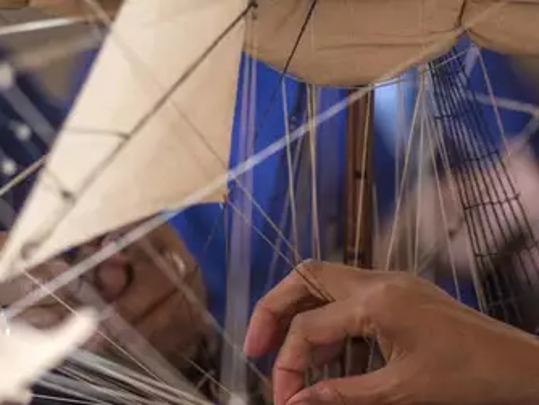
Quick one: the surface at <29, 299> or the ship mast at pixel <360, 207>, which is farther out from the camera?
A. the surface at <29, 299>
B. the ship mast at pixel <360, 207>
B

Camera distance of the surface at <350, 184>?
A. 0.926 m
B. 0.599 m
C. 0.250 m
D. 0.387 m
A

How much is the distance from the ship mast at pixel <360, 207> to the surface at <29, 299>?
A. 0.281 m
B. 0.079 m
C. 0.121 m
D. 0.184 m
A

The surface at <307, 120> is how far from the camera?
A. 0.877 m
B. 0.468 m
A

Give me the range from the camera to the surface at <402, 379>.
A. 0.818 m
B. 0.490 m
A

